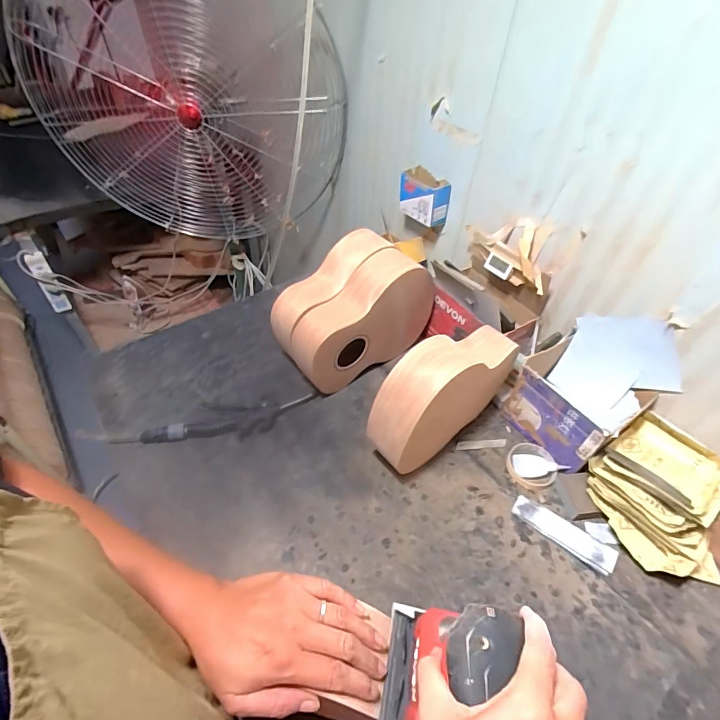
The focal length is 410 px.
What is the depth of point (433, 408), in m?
0.646
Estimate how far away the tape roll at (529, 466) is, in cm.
73.1
